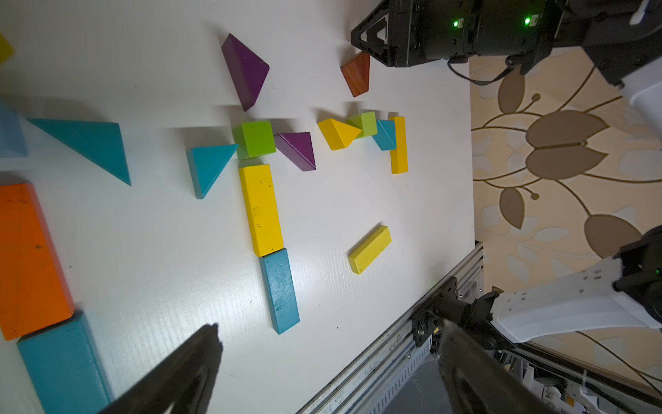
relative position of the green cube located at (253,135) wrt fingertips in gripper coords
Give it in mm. 73 millimetres left, 45 millimetres up, 163 millimetres forward.
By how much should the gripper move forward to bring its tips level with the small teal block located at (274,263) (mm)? 140 millimetres.
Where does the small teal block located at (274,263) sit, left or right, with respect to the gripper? Left.
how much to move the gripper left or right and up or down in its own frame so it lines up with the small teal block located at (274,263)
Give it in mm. 62 millimetres left, 81 millimetres down.
